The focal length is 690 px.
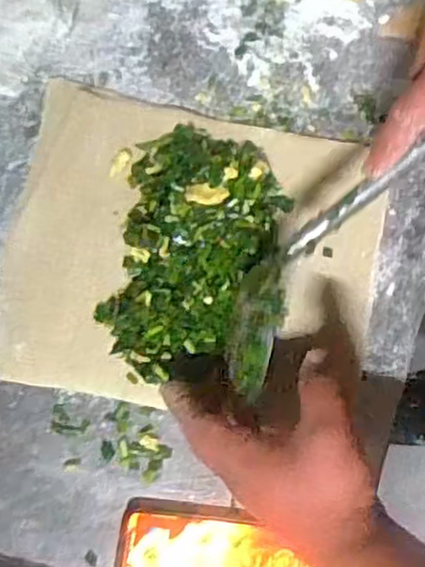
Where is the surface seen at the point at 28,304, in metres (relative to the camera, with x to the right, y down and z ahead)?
(-0.129, 0.015, 0.522)

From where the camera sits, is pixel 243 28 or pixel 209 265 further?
pixel 243 28

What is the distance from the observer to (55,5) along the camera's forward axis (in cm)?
55.6

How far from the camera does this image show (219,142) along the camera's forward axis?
0.530 meters

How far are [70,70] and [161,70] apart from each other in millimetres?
70

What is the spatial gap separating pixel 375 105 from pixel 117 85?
0.203m

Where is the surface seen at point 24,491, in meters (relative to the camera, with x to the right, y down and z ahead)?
(-0.128, 0.145, 0.505)

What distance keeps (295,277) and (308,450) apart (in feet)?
0.537

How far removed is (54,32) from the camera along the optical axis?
0.558m

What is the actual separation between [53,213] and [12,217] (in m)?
0.030

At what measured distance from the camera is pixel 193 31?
0.557m

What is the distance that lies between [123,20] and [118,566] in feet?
1.347

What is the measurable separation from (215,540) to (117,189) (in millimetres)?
266

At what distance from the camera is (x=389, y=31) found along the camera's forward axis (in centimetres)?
53.5

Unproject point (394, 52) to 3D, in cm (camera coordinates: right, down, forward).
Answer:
(14.6, -18.5, 53.3)

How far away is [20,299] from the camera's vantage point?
52.3cm

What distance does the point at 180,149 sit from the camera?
20.55 inches

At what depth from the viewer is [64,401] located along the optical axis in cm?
51.4

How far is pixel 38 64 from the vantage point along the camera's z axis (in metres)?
0.561

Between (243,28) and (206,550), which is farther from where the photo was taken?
(243,28)

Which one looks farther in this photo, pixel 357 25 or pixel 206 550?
pixel 357 25
